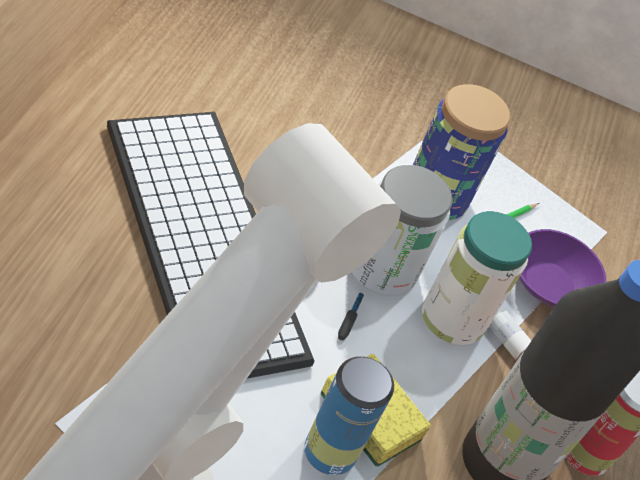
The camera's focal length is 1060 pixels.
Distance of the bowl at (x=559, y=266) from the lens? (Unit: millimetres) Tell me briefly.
Estimated at 1255 mm.

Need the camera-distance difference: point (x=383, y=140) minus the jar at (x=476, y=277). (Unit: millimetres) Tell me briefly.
268 mm more distance.

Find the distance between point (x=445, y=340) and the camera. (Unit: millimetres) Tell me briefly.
Depth: 1141 mm.

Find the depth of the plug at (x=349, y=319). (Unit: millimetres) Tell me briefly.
1123 mm, roughly.

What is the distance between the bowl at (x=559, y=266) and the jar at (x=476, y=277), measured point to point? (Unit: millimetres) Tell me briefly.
About 233 mm apart.

